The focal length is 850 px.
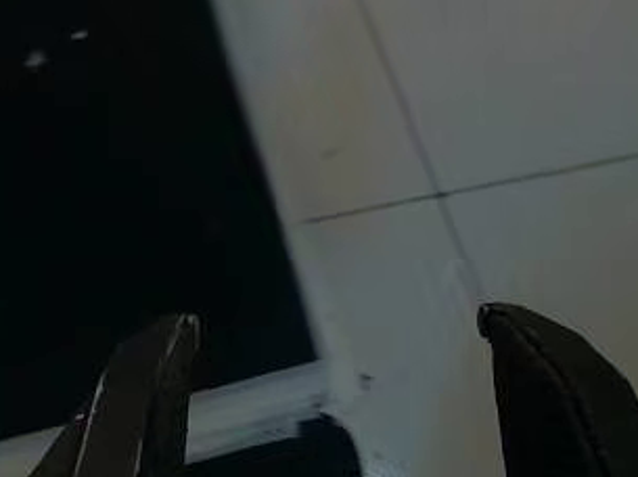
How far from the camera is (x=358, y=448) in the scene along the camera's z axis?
0.81 meters

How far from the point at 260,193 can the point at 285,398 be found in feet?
0.80

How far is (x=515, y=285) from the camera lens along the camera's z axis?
913 millimetres

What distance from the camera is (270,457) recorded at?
0.81m

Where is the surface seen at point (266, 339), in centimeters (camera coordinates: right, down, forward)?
(-5.3, 10.2, 86.6)

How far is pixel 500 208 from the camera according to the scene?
96.3cm

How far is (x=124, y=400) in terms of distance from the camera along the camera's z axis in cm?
8.6

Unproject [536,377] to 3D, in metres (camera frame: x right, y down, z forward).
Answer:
(0.024, 0.015, 0.096)

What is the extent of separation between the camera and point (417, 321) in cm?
88.3

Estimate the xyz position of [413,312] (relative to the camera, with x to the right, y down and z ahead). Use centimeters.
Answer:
(9.6, 7.6, 88.8)

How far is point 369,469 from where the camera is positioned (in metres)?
0.80

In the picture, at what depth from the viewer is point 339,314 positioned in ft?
2.90

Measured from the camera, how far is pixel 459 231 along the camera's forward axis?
3.104ft
